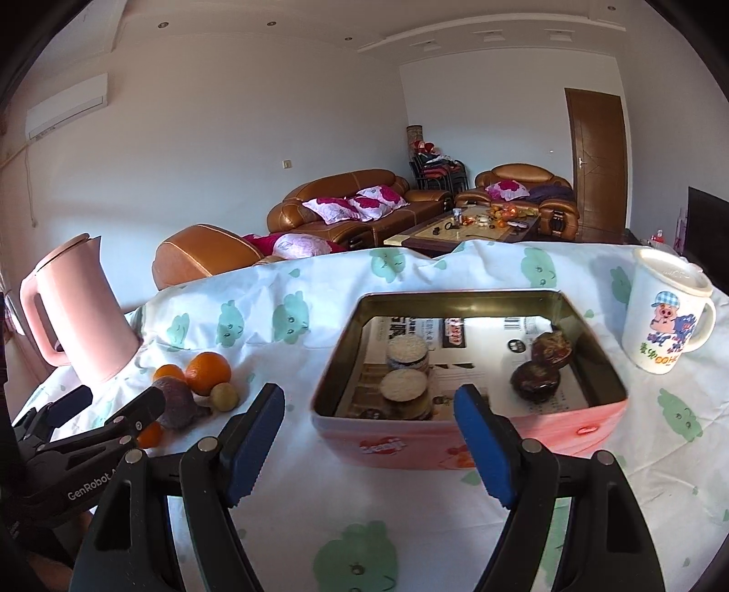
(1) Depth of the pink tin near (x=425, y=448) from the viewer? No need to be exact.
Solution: 14cm.
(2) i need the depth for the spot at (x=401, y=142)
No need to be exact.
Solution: 380cm.
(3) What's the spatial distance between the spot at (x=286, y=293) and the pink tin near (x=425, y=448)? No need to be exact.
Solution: 24cm.
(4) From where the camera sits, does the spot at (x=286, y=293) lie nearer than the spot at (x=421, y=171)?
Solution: Yes.
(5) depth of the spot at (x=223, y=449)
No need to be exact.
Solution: 7cm.
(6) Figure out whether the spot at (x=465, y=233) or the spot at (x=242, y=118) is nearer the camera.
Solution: The spot at (x=465, y=233).
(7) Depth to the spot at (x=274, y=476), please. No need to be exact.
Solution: 16cm.
